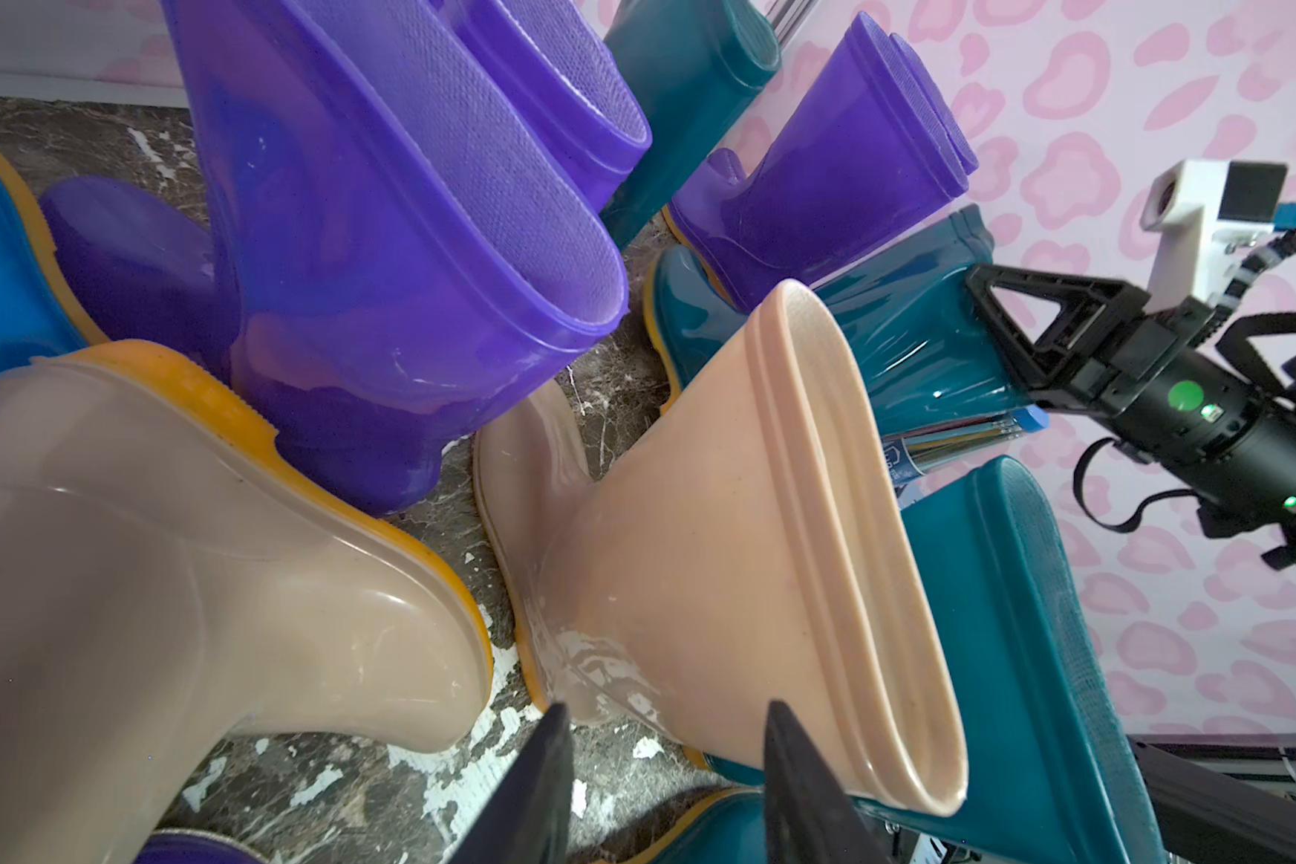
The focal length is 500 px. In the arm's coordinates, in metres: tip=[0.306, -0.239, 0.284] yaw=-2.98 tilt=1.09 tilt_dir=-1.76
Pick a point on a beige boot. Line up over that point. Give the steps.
Beige boot: pixel (705, 539)
Where the gripper would land: (425, 740)
Gap right in the image ~ 0.054 m
Gap up in the image ~ 0.062 m
Image right, in the arm's axes = (cos(yaw), sin(yaw)) = (cos(-2.98), sin(-2.98)) = (-0.987, -0.161)
Image up, in the arm's axes = (-sin(yaw), cos(yaw)) = (0.161, -0.987)
Move = gap right * image right + gap up * image up = 0.054 * (-0.987, -0.161) + 0.062 * (0.161, -0.987) = (-0.043, -0.070) m
Target = tip + move = (0.306, -0.239) + (-0.043, -0.070) = (0.263, -0.309) m
Distance to move = sqrt((-0.043)**2 + (-0.070)**2) = 0.082 m
Lined up before moving (within 0.02 m)? 0.082 >= 0.02, so no
